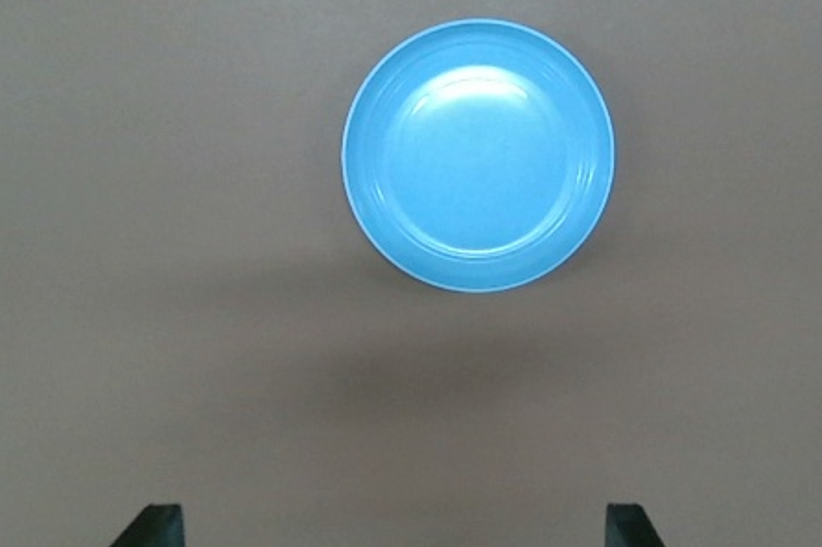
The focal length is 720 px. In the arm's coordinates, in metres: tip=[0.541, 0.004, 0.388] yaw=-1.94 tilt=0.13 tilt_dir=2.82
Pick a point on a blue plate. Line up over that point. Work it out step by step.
Blue plate: at (480, 129)
Where the gripper would land: (425, 219)
Gap right in the picture: about 0.041 m
Gap up in the picture: about 0.065 m
Picture right, in the arm's axes = (cos(yaw), sin(yaw)) = (cos(-1.94), sin(-1.94)) = (-0.361, -0.933)
Picture up, in the arm's axes = (-sin(yaw), cos(yaw)) = (0.933, -0.361)
Move = gap right * picture right + gap up * picture up = 0.041 * (-0.361, -0.933) + 0.065 * (0.933, -0.361) = (0.046, -0.062) m
Target = tip + move = (0.541, 0.004) + (0.046, -0.062) = (0.587, -0.058) m
Distance to move = sqrt(0.046^2 + (-0.062)^2) = 0.077 m
Lined up before moving (within 0.02 m)? 0.077 >= 0.02, so no
